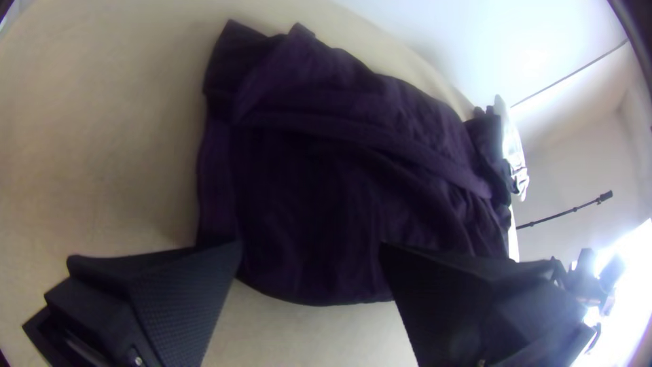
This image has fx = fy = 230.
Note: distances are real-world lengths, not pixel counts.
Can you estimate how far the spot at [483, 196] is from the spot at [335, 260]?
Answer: I'd say 31.9 centimetres.
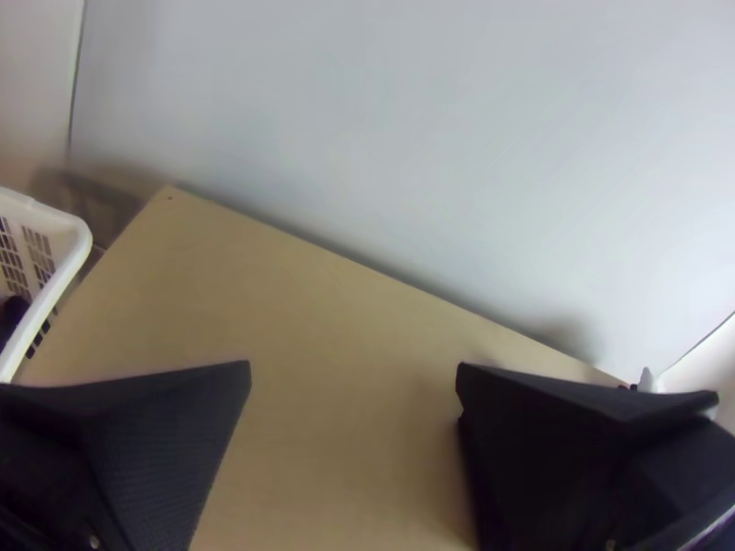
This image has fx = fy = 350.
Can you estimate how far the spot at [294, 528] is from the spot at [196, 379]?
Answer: I'd say 29.5 centimetres.
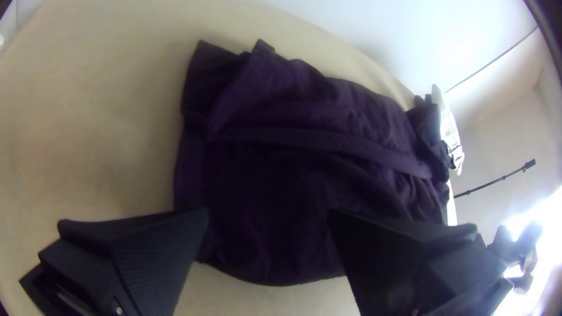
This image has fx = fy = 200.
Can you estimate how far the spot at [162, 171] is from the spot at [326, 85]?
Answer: I'd say 20.9 centimetres.
